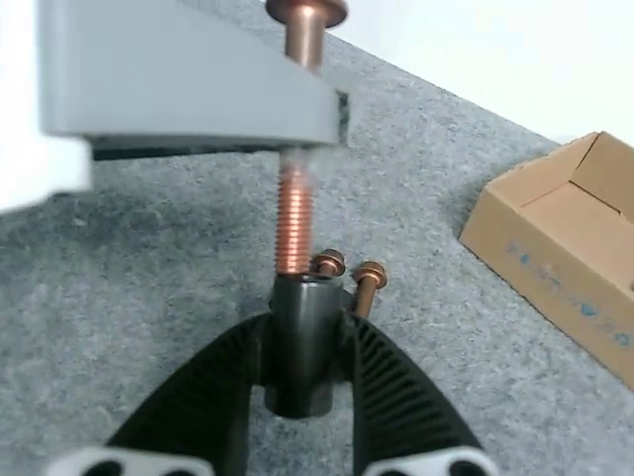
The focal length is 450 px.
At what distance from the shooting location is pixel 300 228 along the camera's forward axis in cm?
11.6

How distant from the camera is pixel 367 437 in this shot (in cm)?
8.2

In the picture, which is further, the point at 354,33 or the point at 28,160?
the point at 354,33

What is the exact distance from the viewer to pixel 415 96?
1.508ft

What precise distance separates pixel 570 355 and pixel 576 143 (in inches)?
6.51

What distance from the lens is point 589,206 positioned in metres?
0.36

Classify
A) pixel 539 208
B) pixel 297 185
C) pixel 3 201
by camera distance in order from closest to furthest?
pixel 3 201 → pixel 297 185 → pixel 539 208

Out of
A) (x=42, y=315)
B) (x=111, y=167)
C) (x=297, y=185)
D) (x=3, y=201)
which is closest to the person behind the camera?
(x=3, y=201)

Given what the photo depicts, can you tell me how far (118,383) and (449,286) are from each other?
7.63 inches

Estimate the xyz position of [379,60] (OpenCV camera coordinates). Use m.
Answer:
(0.057, -0.201, 0.509)

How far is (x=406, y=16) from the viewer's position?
18.45 inches

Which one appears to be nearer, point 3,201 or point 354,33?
point 3,201

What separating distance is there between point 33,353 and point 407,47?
0.44m

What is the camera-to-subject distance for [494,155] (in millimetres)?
401

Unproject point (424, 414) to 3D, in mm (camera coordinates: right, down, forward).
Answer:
(18, 34, 87)

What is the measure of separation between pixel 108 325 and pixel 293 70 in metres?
0.20

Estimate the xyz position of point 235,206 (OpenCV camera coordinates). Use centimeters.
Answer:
(-6.5, -2.2, 30.7)

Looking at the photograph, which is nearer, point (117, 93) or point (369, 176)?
point (117, 93)

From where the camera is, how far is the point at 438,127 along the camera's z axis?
0.42 metres

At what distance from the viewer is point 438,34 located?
45.7 cm

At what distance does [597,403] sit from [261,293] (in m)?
0.19

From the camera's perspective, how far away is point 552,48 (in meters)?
0.40

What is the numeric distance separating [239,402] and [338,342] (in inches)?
1.36
